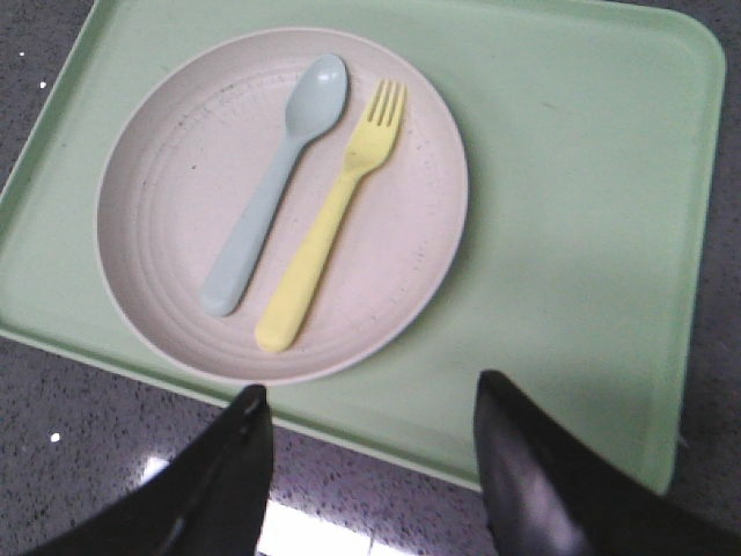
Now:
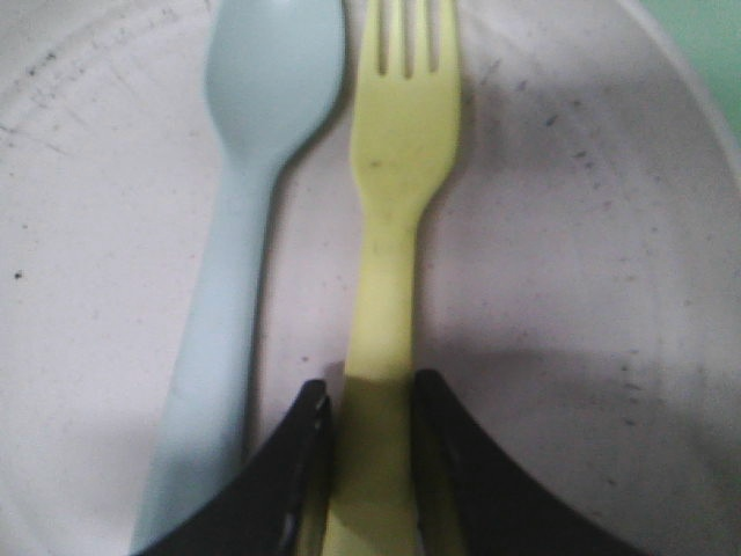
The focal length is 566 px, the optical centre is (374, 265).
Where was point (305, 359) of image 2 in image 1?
[295, 220]
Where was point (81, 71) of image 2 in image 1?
[241, 94]
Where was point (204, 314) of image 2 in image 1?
[261, 192]
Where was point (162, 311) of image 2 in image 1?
[245, 190]
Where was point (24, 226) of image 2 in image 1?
[202, 149]
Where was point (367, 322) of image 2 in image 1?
[320, 203]
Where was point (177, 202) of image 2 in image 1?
[263, 150]
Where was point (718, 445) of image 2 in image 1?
[448, 283]
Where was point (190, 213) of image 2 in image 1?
[267, 156]
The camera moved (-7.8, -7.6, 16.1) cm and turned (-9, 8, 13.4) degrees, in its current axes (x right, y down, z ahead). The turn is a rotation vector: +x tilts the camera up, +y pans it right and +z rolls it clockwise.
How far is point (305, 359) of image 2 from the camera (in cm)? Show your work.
Match in image 1: (295, 220)
Lens distortion: small
Corrected for the turn = (295, 220) rotated by (9, -8, -13.4) degrees = (190, 157)
Parallax in y = 157 - 359 = -202 px
Pixels from centre = 157 - 265 = -108 px
Depth = (focal length * move down - pixels from centre * move ahead) / parallax = (566 * (-7.6) - (-108) * 16.1) / (-202) = (-4301.6 - (-1738.8)) / (-202) = -2562.8 / (-202) = 12.7 cm
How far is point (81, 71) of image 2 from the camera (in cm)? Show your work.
Match in image 1: (241, 94)
Lens distortion: small
Corrected for the turn = (241, 94) rotated by (9, -8, -13.4) degrees = (92, 31)
Parallax in y = 31 - 71 = -40 px
Pixels from centre = 31 - 265 = -234 px
Depth = (focal length * move down - pixels from centre * move ahead) / parallax = (566 * (-7.6) - (-234) * 16.1) / (-40) = (-4301.6 - (-3767.4)) / (-40) = -534.2 / (-40) = 13.4 cm
